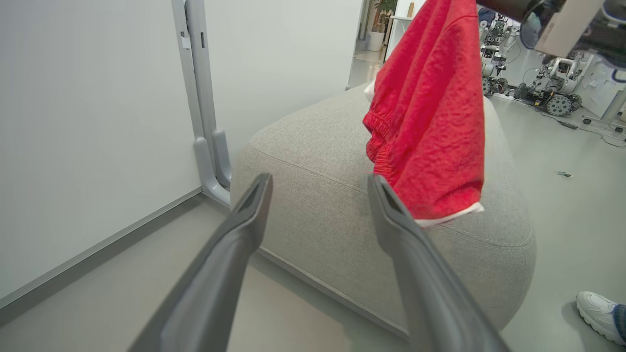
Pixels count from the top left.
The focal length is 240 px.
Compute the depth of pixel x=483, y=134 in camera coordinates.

It's about 21.2 centimeters away.

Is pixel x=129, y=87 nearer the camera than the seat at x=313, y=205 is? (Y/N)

N

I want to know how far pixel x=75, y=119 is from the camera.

42.3 centimeters from the camera.

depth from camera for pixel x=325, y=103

It's 67.0 centimeters away.

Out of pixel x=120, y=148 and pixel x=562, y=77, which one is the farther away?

Pixel x=562, y=77, by depth.

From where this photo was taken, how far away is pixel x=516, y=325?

Its depth is about 53.4 centimeters.

